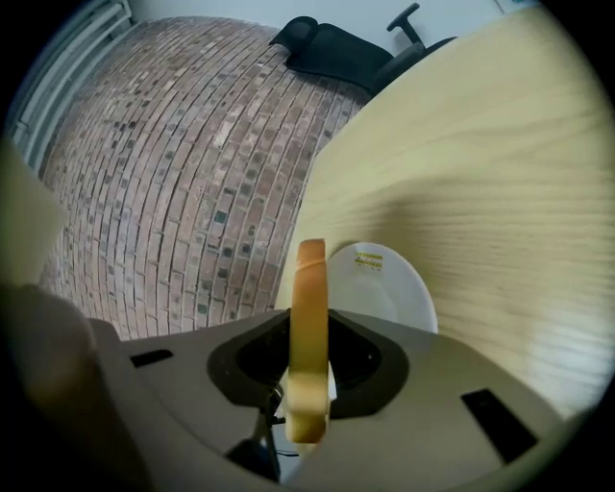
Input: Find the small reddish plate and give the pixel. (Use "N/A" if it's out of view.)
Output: N/A
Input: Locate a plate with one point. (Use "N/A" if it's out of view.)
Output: (388, 278)
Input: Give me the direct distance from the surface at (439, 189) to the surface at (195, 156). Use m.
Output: 0.700m
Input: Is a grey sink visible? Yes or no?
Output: no
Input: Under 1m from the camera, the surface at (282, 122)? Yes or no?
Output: yes
